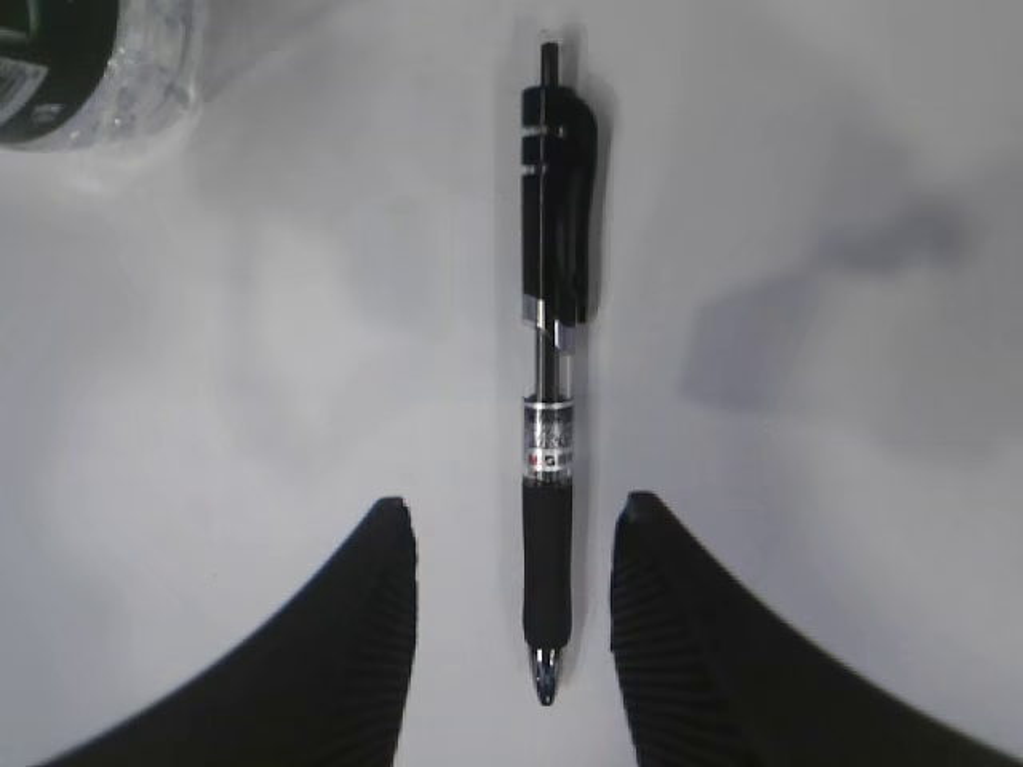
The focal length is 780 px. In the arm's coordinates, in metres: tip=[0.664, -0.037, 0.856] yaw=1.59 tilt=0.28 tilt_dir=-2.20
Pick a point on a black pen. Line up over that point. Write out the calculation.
Black pen: at (549, 401)
Going straight down, the gripper lands at: (559, 405)
Offset right in the image ≈ -0.002 m
Offset up in the image ≈ 0.001 m
Image right, in the arm's axes = (cos(yaw), sin(yaw)) = (cos(1.59), sin(1.59)) = (-0.019, 1.000)
Image up, in the arm's axes = (-sin(yaw), cos(yaw)) = (-1.000, -0.019)
Move = offset right × image right + offset up × image up = -0.002 × (-0.019, 1.000) + 0.001 × (-1.000, -0.019) = (-0.001, -0.002) m
New position = tip + move = (0.664, -0.037) + (-0.001, -0.002) = (0.663, -0.039) m
Distance to move = √((-0.001)² + (-0.002)²) = 0.002 m
Lined up already (within 0.02 m)? 0.002 < 0.02, so yes
